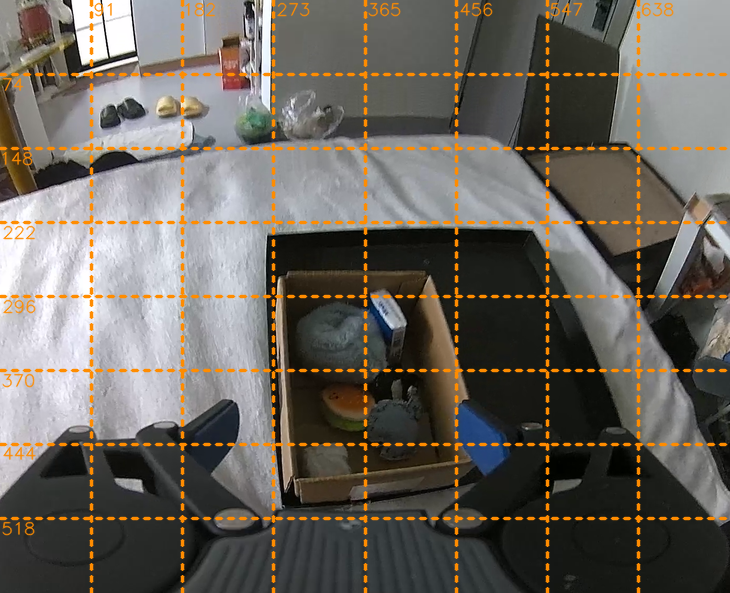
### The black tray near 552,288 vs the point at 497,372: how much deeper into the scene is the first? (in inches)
3.4 in.

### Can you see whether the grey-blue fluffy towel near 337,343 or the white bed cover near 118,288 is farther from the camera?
The white bed cover.

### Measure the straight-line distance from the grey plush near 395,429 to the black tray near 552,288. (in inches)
13.2 in.

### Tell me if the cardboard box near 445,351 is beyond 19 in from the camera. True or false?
False.

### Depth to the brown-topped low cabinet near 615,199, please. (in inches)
29.4 in.

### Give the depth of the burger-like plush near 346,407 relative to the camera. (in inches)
13.7 in.

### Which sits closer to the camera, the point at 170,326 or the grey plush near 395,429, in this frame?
The grey plush near 395,429.

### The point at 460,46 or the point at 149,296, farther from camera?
The point at 460,46.

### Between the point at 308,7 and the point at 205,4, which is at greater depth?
The point at 205,4.

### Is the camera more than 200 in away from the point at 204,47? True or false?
False.

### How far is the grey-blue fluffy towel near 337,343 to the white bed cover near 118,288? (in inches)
13.1 in.

